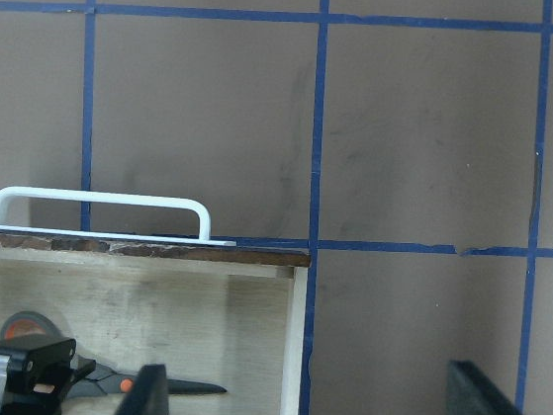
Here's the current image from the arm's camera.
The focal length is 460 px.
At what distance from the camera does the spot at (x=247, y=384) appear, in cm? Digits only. 38.2
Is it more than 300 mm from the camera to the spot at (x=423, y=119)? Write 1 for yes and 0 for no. 1
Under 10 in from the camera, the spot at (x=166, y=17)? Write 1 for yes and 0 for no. 0
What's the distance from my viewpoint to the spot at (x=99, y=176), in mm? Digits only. 485
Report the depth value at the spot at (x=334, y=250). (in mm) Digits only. 496
